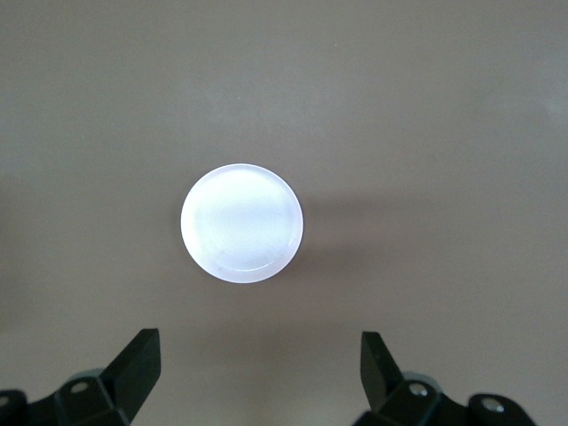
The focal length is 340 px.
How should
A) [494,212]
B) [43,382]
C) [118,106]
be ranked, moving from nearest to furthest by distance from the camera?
[118,106]
[494,212]
[43,382]

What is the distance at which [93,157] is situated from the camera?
0.517 m

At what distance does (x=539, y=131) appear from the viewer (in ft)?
1.708

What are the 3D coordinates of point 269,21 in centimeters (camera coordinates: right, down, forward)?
(-2.4, -27.6, 48.8)

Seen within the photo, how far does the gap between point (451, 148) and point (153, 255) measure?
49.2cm

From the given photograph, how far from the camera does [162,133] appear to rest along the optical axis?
0.512 m

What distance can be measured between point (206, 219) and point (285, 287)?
166 mm

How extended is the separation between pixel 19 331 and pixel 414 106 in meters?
0.725

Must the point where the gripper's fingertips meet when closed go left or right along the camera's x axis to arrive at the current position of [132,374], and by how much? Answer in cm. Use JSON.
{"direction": "left", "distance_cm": 4.4}

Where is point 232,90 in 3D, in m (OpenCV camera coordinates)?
(-0.080, -0.183, 0.504)

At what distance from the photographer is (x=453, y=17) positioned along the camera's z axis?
1.610 ft

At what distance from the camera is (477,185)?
53.3 cm

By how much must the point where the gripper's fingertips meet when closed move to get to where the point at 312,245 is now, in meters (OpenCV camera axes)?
(0.053, -0.011, 0.381)

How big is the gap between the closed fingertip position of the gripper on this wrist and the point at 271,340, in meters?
0.435

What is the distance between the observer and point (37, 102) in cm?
50.2

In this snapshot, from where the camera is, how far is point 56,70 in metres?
0.494

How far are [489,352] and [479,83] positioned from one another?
17.34 inches

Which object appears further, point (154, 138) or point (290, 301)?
point (290, 301)

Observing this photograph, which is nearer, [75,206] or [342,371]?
[75,206]

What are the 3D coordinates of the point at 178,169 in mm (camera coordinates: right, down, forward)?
(-163, -68, 522)

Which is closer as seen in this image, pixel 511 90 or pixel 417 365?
pixel 511 90

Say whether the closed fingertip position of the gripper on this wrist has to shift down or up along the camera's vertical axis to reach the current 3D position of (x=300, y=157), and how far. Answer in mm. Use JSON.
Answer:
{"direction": "up", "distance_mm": 146}

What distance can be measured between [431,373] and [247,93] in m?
0.551

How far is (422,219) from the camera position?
1.775 feet

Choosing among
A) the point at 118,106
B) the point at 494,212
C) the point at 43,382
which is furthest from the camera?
the point at 43,382

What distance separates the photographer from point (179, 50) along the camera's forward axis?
493 millimetres

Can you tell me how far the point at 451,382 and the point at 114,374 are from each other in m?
0.632
